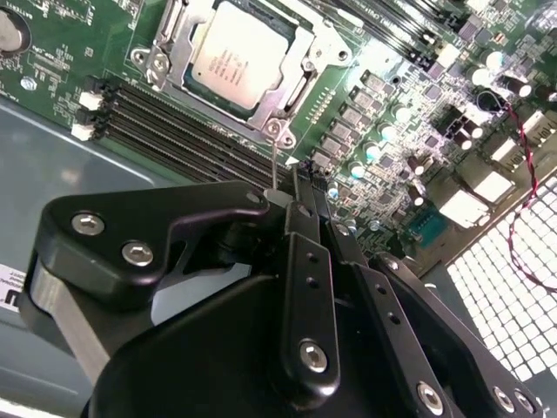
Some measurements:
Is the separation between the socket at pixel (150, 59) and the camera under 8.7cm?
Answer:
No.
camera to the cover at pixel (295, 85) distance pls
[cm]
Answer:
About 18.4cm.
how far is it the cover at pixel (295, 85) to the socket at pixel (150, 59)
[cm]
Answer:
About 7.9cm.
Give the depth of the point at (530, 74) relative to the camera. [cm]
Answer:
About 18.1cm.
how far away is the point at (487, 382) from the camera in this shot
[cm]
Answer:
About 7.9cm.
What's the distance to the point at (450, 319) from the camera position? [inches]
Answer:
About 3.9in.
